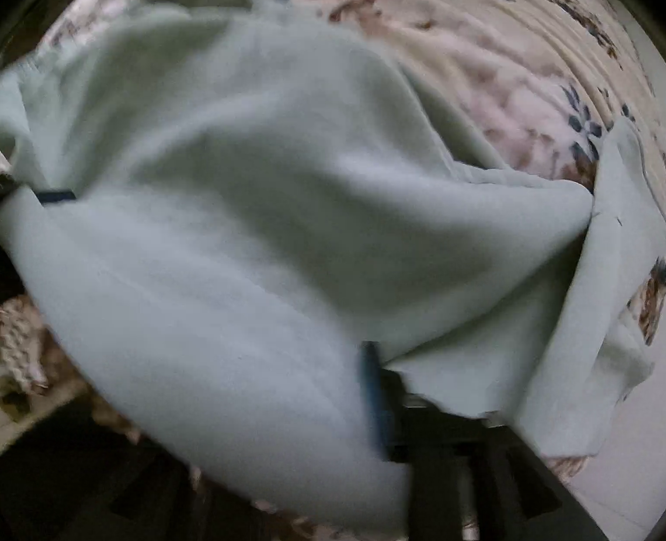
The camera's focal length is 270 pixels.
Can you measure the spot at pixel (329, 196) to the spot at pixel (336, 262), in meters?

0.025 meters.

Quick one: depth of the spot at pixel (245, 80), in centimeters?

7.9 centimeters.

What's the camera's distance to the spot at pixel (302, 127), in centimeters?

8.2 centimeters.

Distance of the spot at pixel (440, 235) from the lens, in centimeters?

9.2 centimeters.

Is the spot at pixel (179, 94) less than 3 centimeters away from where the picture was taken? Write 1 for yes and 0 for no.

0

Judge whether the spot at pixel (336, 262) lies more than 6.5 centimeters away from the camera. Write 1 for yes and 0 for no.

1

